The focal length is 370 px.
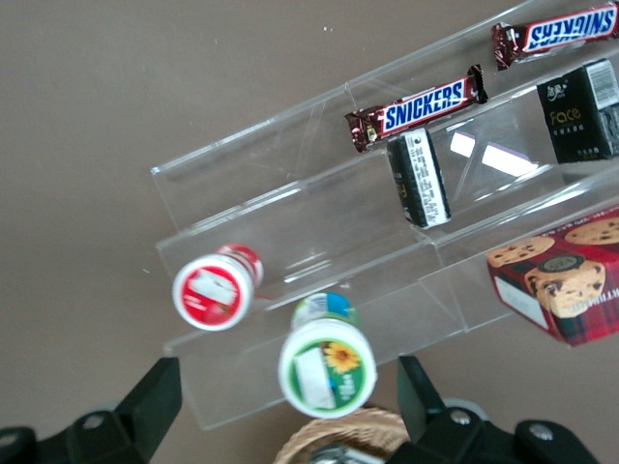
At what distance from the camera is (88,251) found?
44.1cm

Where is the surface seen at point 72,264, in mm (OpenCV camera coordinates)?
(-290, 38, 443)

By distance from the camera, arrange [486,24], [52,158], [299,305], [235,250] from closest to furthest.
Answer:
[299,305] → [235,250] → [486,24] → [52,158]

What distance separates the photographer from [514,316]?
0.442 meters

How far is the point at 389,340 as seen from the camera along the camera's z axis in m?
0.293

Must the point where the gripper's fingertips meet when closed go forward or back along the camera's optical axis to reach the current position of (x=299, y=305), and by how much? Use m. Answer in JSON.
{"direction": "forward", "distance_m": 0.128}

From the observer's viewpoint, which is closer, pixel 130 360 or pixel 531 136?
pixel 531 136

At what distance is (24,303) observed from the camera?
1.476 feet

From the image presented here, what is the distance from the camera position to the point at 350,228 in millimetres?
429

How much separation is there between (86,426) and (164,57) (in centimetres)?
41.8

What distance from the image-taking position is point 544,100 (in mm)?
316

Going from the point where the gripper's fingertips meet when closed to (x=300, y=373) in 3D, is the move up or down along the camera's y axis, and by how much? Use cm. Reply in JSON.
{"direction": "down", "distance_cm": 2.5}

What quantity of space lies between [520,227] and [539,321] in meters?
0.087

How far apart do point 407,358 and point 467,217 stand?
31.1 cm

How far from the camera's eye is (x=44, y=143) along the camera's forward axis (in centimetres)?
42.8

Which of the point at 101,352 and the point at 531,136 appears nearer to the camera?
the point at 531,136

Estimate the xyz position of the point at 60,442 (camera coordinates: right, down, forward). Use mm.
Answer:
(-65, 54, 94)

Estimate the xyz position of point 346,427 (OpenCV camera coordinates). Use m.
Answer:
(0.035, 0.212, 0.402)

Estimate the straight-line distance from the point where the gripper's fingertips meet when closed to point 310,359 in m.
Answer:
0.055

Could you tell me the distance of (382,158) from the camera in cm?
41.8

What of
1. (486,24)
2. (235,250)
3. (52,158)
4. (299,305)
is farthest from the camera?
(52,158)

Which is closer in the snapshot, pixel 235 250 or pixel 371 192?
pixel 235 250

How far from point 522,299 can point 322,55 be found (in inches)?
12.61

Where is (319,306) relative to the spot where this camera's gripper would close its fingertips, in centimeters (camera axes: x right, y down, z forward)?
(1.4, -0.2, 10.3)

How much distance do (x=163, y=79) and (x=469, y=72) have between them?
0.328m

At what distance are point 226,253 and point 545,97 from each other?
11.74 inches

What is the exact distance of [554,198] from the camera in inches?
11.37
